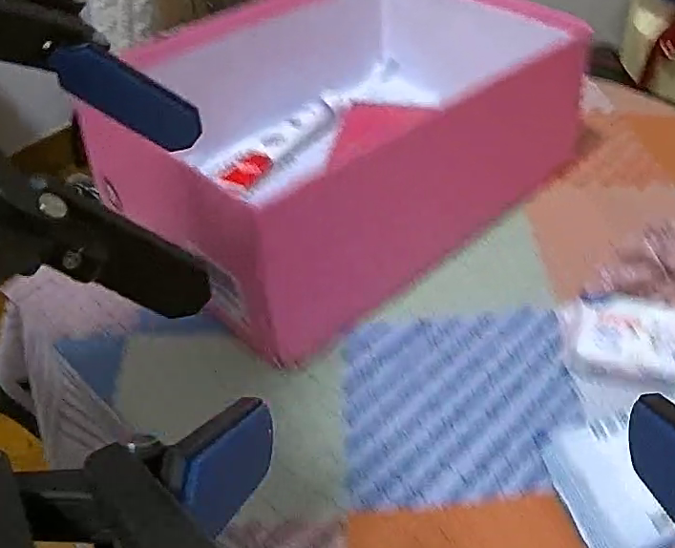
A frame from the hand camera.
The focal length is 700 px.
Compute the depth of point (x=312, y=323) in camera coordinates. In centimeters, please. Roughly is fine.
I'd estimate 37 centimeters.
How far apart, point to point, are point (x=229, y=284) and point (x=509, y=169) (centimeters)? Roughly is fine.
Somewhere around 20 centimeters.
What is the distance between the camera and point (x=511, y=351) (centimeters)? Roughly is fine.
Looks like 38 centimeters.
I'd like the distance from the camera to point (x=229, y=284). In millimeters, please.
Its depth is about 362 millimeters.
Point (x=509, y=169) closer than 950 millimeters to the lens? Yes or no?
yes
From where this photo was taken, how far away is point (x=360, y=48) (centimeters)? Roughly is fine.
Estimated at 58 centimeters.
